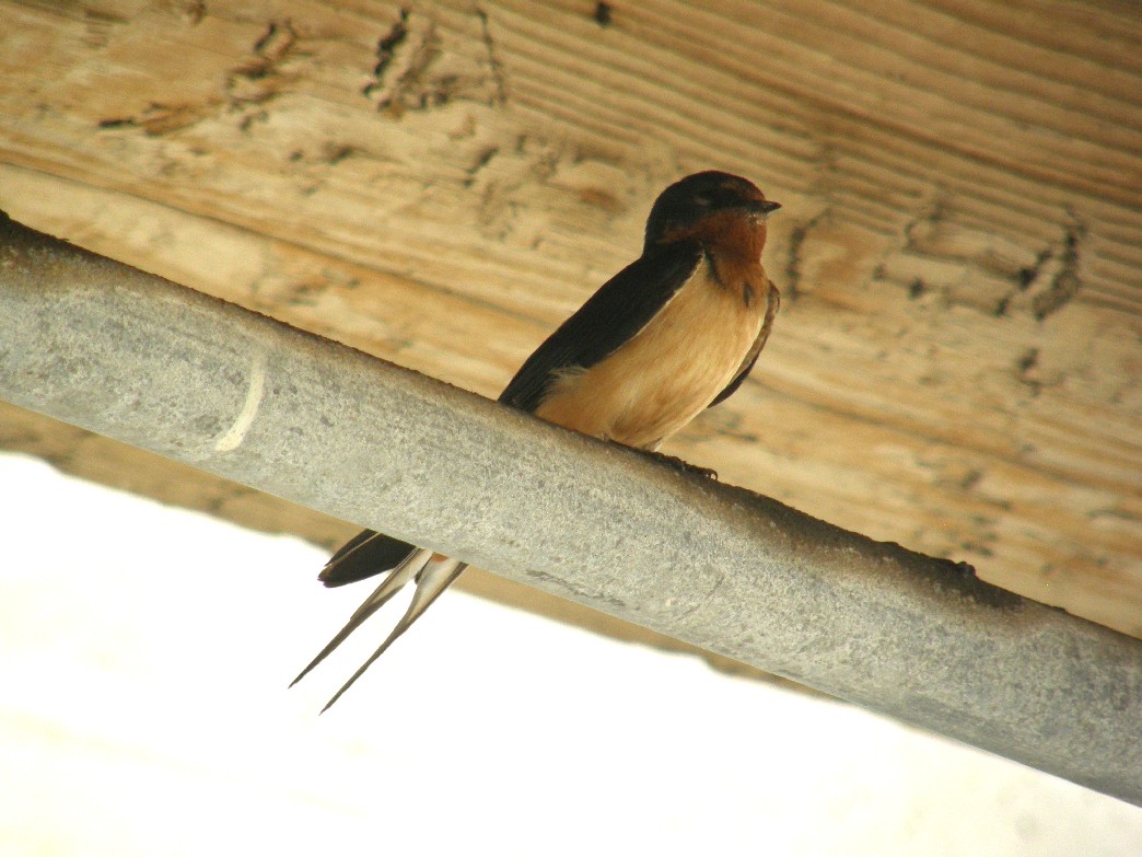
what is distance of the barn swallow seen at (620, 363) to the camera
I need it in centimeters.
I'd say 49.7 cm.
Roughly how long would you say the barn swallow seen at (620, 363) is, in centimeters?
It's 16.5 cm long.
